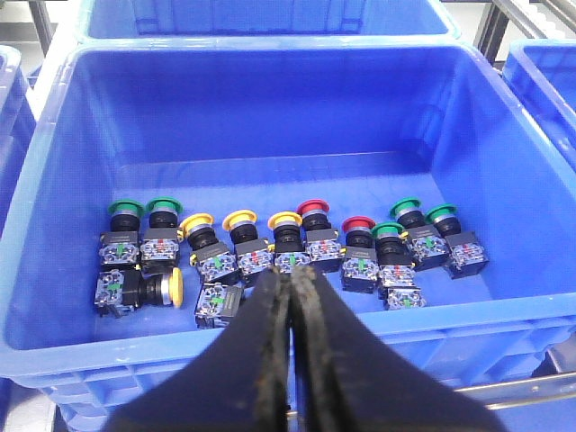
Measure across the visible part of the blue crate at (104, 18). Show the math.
True size ≈ 41.7 cm
Opposite edges: (78, 20), (452, 20)
Apparent size = 452 - 78 = 374 px
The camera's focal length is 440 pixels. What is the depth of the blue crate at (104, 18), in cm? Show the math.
Distance = focal length × true size / apparent size = 440 × 41.7 / 374 = 49.1 cm
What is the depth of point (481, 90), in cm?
46.0
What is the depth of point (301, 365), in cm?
10.1
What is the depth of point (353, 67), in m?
0.488
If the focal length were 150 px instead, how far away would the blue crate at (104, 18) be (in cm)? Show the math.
Distance = focal length × true size / apparent size = 150 × 41.7 / 374 = 16.7 cm
